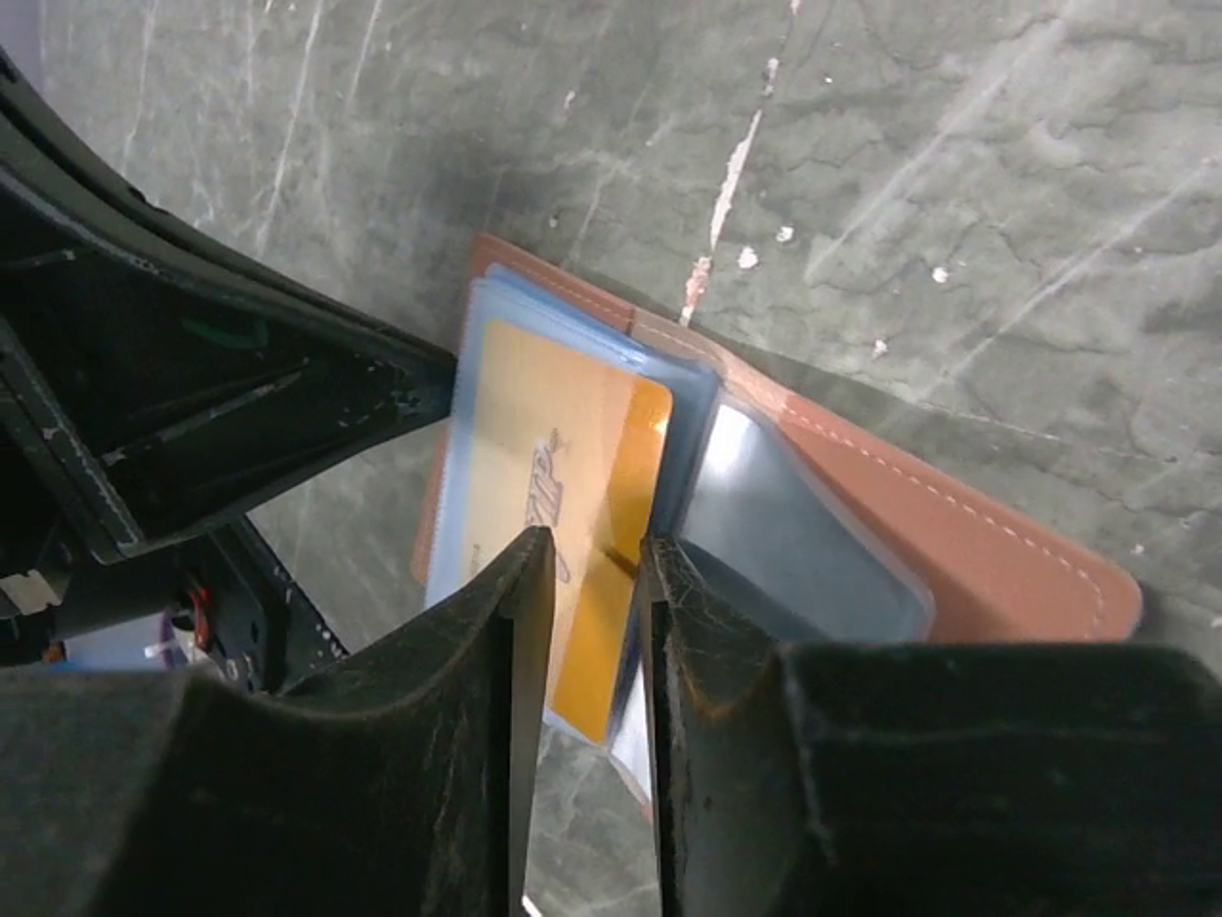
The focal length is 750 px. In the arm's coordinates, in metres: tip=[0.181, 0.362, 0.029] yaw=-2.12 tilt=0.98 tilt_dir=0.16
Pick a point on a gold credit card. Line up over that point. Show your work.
Gold credit card: pixel (569, 428)
Going straight down, the gripper lands at: (624, 533)
Error right in the image ≈ -0.015 m
Error up in the image ≈ 0.020 m
Image right, in the arm's axes = (cos(yaw), sin(yaw)) = (cos(-2.12), sin(-2.12)) = (-0.522, -0.853)
Image up, in the arm's axes = (-sin(yaw), cos(yaw)) = (0.853, -0.522)
Move = error right × image right + error up × image up = -0.015 × (-0.522, -0.853) + 0.020 × (0.853, -0.522) = (0.025, 0.002) m
New position = tip + move = (0.181, 0.362) + (0.025, 0.002) = (0.206, 0.364) m
Length of the move = √(0.025² + 0.002²) = 0.025 m
Lined up before the move (within 0.02 m)? 0.025 ≥ 0.02, so no
